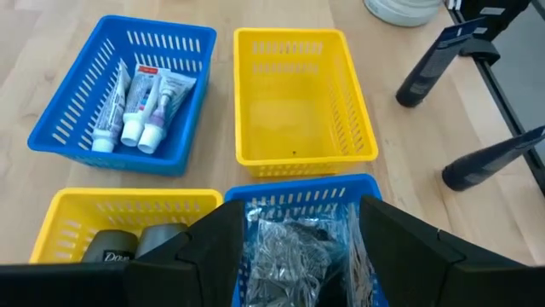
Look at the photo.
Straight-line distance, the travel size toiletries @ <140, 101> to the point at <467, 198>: 33.8 cm.
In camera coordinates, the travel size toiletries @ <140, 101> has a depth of 26.8 cm.
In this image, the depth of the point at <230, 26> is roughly 36.4 cm.
